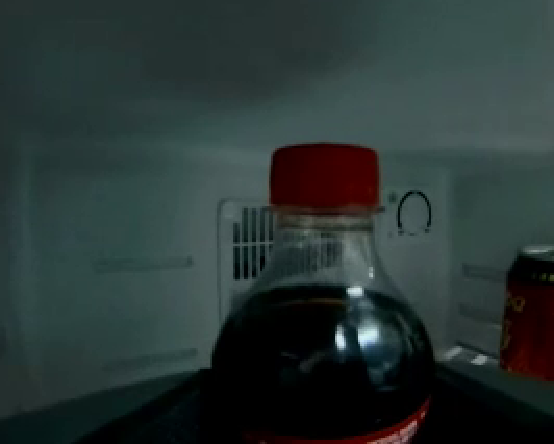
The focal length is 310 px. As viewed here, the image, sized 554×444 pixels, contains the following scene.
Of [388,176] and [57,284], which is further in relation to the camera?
[388,176]

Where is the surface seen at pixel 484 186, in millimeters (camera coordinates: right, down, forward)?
(185, -31, 244)

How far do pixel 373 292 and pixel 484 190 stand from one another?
0.715ft

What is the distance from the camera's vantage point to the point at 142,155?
170 mm

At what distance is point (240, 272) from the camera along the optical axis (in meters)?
0.20

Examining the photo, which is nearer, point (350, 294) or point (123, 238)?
point (350, 294)

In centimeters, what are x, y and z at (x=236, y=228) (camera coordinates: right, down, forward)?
(-2.6, 0.4, 19.7)

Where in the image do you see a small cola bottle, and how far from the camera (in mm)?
(323, 390), 86 mm

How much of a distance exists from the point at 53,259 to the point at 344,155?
158 mm

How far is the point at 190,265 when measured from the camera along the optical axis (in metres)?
0.19

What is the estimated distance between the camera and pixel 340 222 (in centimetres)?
9.9

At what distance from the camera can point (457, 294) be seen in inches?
10.87

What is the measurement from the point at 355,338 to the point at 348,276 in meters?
0.02

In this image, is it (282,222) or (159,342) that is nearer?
(282,222)

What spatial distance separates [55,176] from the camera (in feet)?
0.49

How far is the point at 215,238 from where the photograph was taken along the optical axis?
19.2cm

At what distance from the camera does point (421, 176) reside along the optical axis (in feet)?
0.86
